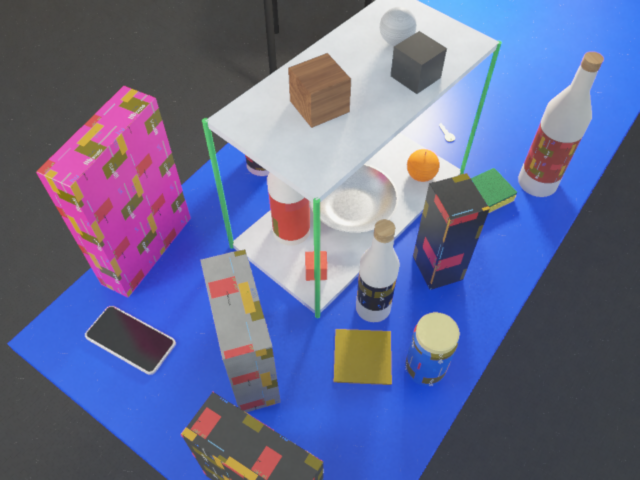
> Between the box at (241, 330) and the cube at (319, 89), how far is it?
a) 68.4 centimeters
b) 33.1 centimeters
b
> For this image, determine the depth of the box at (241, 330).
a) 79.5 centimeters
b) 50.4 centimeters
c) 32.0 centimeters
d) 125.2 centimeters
a
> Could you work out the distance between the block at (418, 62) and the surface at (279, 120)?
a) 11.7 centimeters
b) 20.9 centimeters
b
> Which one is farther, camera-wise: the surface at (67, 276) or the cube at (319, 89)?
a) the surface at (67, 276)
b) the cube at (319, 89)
a
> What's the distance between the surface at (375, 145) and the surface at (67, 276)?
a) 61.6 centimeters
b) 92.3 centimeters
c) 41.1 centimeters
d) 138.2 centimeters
d
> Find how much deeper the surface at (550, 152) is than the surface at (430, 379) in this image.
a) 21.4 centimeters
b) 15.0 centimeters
b
